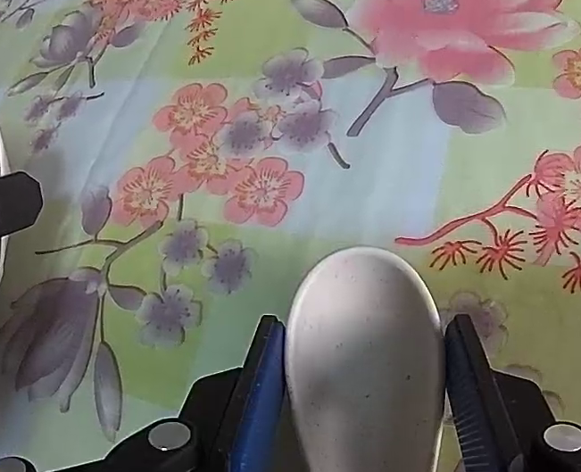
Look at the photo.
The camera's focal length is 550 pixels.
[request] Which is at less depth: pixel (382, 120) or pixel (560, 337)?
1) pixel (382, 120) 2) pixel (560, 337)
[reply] 2) pixel (560, 337)
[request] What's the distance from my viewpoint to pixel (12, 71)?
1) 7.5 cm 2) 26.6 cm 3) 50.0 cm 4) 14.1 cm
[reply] 2) 26.6 cm
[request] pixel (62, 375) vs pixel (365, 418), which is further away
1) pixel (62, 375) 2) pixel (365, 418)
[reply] 1) pixel (62, 375)
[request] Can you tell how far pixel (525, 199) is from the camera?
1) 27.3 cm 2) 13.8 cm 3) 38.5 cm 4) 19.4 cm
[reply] 2) 13.8 cm
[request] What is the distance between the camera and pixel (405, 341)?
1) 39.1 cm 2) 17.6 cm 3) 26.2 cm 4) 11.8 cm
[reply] 4) 11.8 cm
